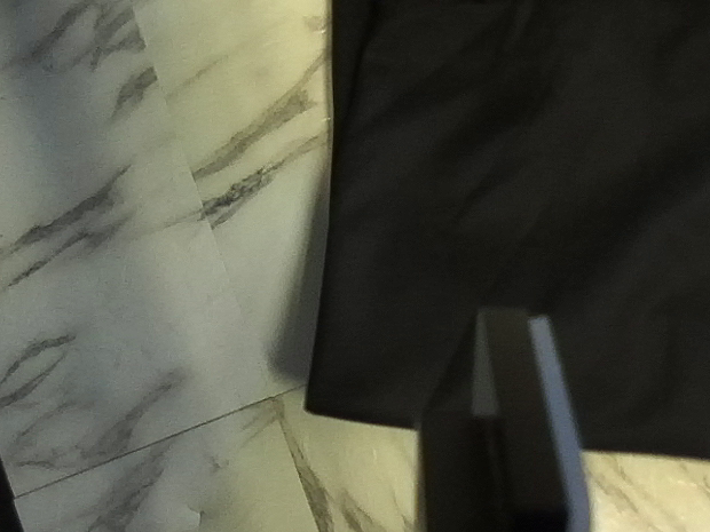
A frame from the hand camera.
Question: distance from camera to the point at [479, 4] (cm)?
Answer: Estimated at 57.6 centimeters.

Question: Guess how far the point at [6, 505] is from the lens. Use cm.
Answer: It's about 65.3 centimeters away.

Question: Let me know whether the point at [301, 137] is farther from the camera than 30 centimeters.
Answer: Yes.

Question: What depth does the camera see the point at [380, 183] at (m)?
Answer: That's 0.570 meters.

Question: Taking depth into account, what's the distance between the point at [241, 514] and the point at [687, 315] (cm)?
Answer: Looks like 23.7 centimeters.

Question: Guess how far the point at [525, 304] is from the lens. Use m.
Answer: Somewhere near 0.539 meters.

